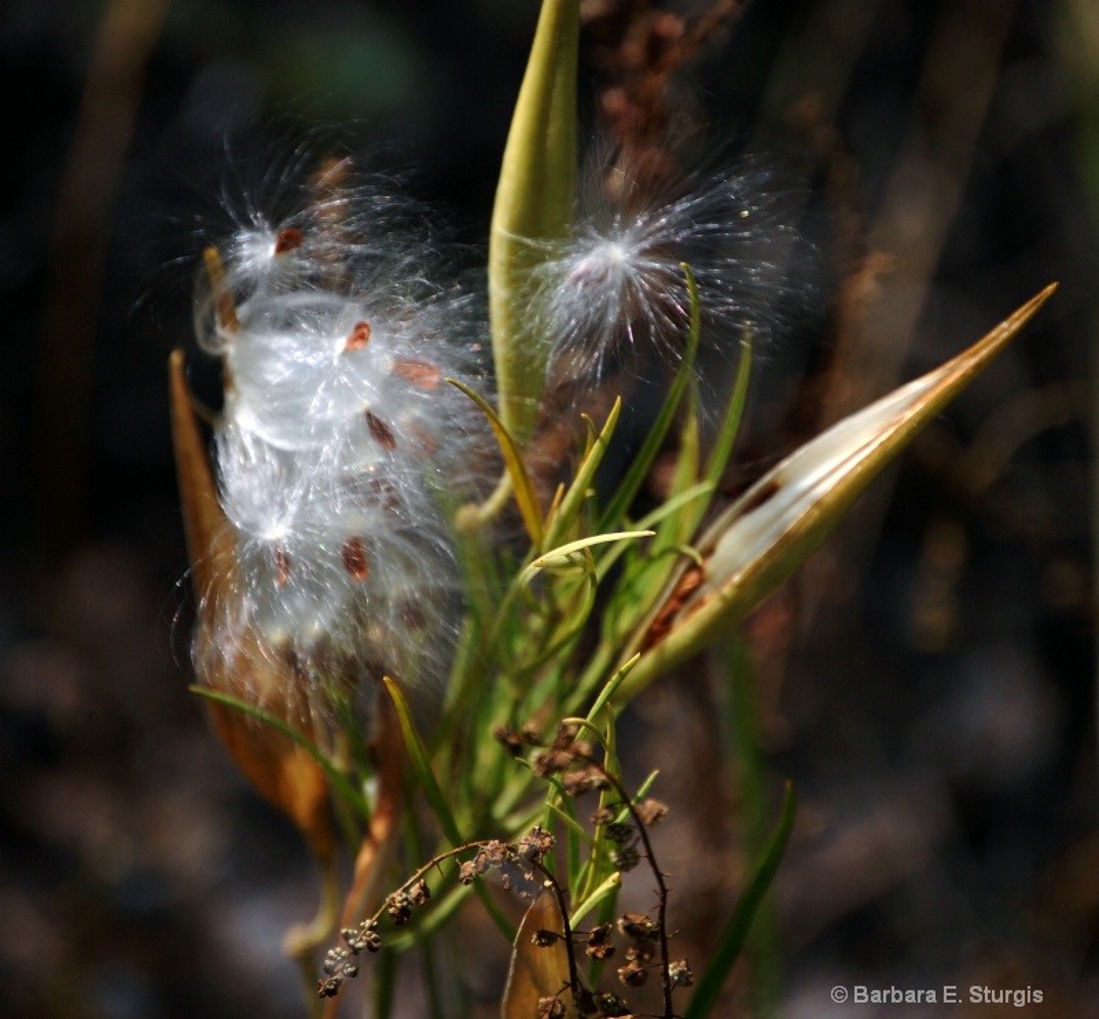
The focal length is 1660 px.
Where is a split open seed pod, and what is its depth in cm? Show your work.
Pixel: (243, 659)
Opposite edges: (173, 355), (318, 857)
Span in the image = sqrt((318 - 173)^2 + (857 - 355)^2) = 523 px
Actual span ≈ 8.6 cm
Distance = focal length * actual span / span in the image = 1660 * 8.6 / 523 = 27.3 cm
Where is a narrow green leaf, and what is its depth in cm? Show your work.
Pixel: (662, 419)
Opposite edges: (613, 526), (693, 273)
Span in the image = sqrt((693 - 613)^2 + (526 - 273)^2) = 265 px
Actual span ≈ 4.2 cm
Distance = focal length * actual span / span in the image = 1660 * 4.2 / 265 = 26.3 cm
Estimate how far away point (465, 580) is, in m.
0.264
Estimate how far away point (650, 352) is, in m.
0.261
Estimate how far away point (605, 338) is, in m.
0.259
